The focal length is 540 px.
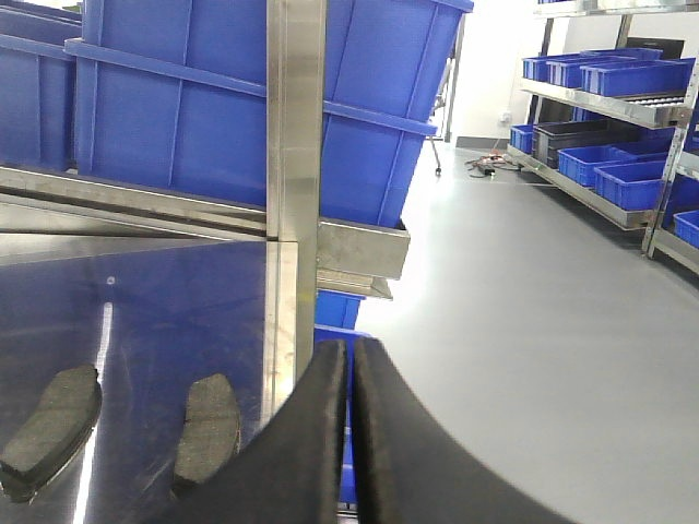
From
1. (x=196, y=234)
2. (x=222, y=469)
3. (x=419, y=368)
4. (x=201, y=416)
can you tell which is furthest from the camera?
(x=419, y=368)

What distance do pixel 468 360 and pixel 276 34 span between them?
155.3 cm

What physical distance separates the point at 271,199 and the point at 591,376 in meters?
1.60

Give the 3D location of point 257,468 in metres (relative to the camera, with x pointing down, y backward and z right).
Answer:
(0.029, -0.069, -0.012)

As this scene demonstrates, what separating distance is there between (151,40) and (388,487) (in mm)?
699

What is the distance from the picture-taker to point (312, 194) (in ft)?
2.13

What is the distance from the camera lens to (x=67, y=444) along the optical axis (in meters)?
0.32

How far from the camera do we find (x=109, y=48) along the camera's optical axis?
2.146ft

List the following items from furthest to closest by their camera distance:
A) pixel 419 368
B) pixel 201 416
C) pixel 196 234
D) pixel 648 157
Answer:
pixel 648 157, pixel 419 368, pixel 196 234, pixel 201 416

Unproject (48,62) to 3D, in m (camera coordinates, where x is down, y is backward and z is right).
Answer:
(-0.233, -0.690, -0.380)

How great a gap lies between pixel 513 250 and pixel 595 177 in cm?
71.6

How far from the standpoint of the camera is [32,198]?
674 millimetres

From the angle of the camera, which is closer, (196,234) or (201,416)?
(201,416)

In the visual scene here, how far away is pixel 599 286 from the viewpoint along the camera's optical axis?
253.2cm

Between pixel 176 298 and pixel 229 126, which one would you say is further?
pixel 229 126

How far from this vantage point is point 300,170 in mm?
637

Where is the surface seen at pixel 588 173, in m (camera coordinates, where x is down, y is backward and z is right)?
(-0.432, -3.231, 1.429)

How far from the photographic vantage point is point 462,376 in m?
1.82

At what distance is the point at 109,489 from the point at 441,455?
29.4 centimetres

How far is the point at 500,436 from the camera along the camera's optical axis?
5.137 feet

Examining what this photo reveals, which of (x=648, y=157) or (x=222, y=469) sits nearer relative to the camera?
(x=222, y=469)

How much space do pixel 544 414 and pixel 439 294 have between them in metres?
0.80

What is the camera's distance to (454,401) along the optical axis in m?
1.70
